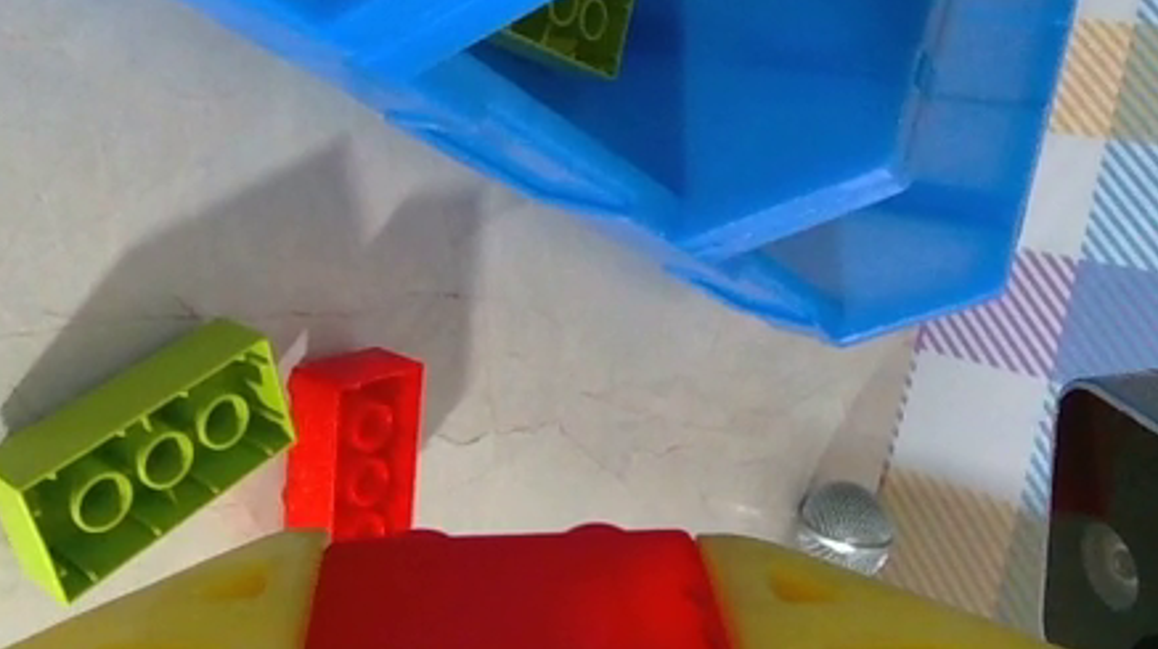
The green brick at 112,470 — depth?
The range from the camera to the green brick at 112,470 is 22.1 centimeters.
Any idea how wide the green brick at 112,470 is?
A grasp on the green brick at 112,470 requires a jaw opening of about 3.5 centimeters.
